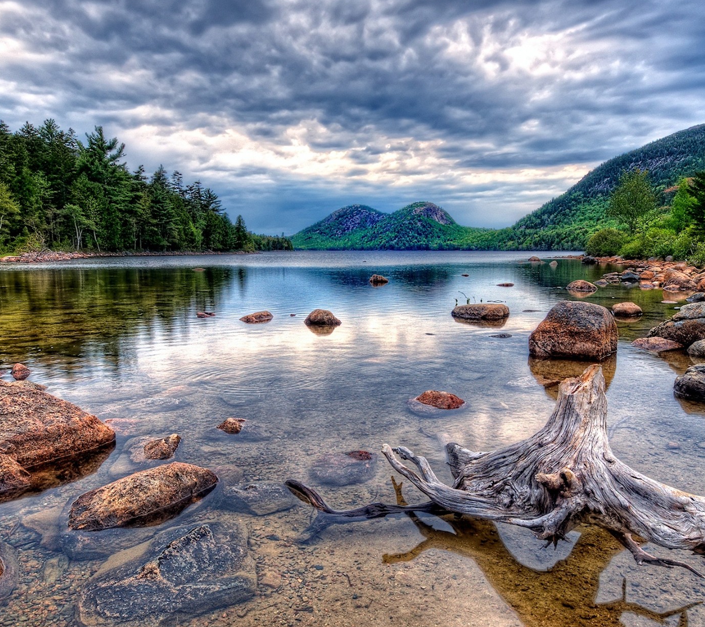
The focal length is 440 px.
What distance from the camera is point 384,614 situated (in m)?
4.15

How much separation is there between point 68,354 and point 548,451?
1468 cm

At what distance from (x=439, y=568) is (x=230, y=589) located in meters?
2.14

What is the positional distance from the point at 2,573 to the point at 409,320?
18.6 meters

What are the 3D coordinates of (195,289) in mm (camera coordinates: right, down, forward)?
(-13225, -2010, 38036)

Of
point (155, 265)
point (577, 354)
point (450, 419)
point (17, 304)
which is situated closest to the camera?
point (450, 419)

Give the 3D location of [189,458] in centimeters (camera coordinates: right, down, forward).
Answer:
(-264, 235, 734)

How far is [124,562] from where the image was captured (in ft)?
16.1

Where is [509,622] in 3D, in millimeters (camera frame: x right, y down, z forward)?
(1416, 2784, 3990)

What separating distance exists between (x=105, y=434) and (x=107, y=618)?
4.41 meters

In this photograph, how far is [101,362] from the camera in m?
13.4

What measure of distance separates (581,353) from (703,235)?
54707 millimetres

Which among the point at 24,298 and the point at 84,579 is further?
the point at 24,298

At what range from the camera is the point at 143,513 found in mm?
5730

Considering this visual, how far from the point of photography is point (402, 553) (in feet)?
16.4

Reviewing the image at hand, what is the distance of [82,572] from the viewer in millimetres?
4786

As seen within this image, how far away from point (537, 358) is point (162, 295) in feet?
90.9

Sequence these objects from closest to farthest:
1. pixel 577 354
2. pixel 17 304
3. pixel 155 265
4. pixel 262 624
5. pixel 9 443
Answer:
pixel 262 624, pixel 9 443, pixel 577 354, pixel 17 304, pixel 155 265

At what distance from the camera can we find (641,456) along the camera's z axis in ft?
23.2

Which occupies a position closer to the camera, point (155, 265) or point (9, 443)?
point (9, 443)

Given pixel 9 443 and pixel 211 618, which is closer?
pixel 211 618

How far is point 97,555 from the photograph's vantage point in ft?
16.6

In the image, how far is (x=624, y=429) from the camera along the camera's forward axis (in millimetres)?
8230
